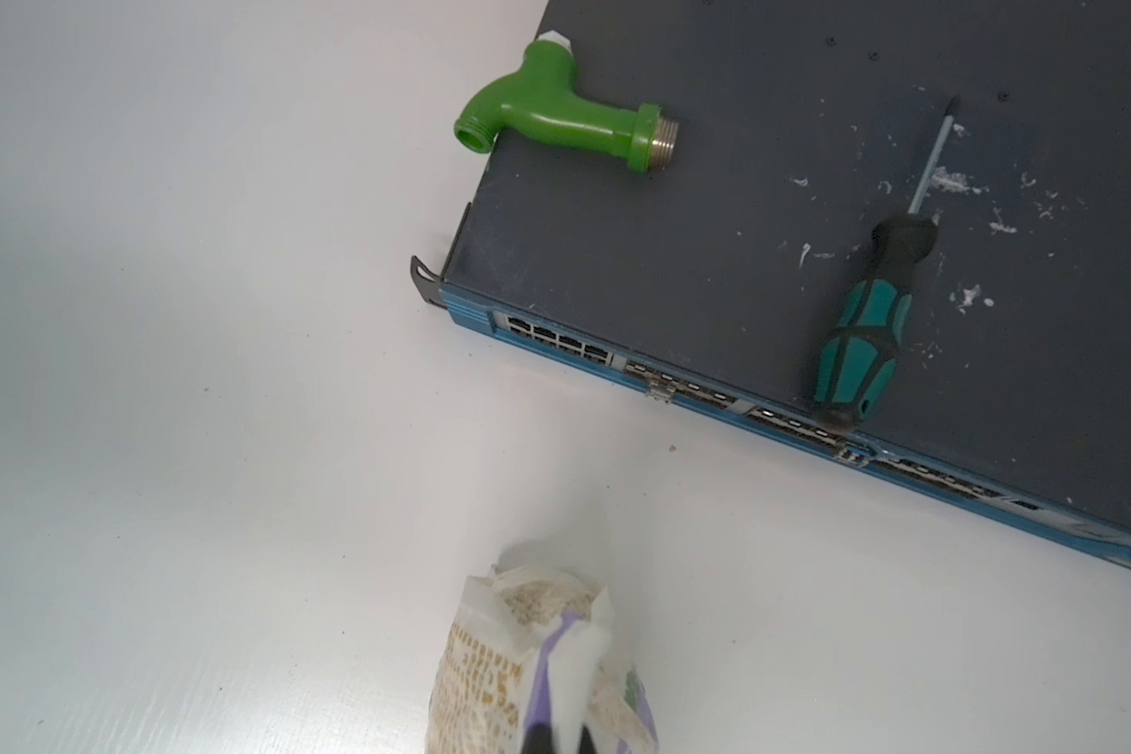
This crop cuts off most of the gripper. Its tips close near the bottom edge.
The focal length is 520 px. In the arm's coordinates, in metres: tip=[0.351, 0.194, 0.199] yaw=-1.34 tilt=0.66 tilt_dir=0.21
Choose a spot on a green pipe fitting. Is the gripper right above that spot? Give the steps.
Green pipe fitting: pixel (533, 103)
Where the gripper would land: (550, 628)
Gap right in the image: about -0.012 m
Gap up in the image: about 0.232 m
Image right, in the arm's axes = (cos(yaw), sin(yaw)) = (cos(-1.34), sin(-1.34)) = (0.229, -0.973)
Image up, in the arm's axes = (-sin(yaw), cos(yaw)) = (0.973, 0.229)
Move = gap right * image right + gap up * image up = -0.012 * (0.229, -0.973) + 0.232 * (0.973, 0.229) = (0.223, 0.065) m
Goal = tip + move = (0.351, 0.194) + (0.223, 0.065) = (0.574, 0.259) m
Distance to move = sqrt(0.223^2 + 0.065^2) = 0.232 m
Lined up (within 0.02 m)? 0.232 >= 0.02, so no
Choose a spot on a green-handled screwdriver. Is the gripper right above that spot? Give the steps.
Green-handled screwdriver: pixel (857, 360)
Where the gripper would land: (550, 628)
Gap right in the image: about 0.128 m
Gap up in the image: about 0.113 m
Image right, in the arm's axes = (cos(yaw), sin(yaw)) = (cos(-1.34), sin(-1.34)) = (0.229, -0.973)
Image up, in the arm's axes = (-sin(yaw), cos(yaw)) = (0.973, 0.229)
Move = gap right * image right + gap up * image up = 0.128 * (0.229, -0.973) + 0.113 * (0.973, 0.229) = (0.139, -0.099) m
Goal = tip + move = (0.351, 0.194) + (0.139, -0.099) = (0.490, 0.095) m
Distance to move = sqrt(0.139^2 + (-0.099)^2) = 0.171 m
Lined up (within 0.02 m)? 0.171 >= 0.02, so no
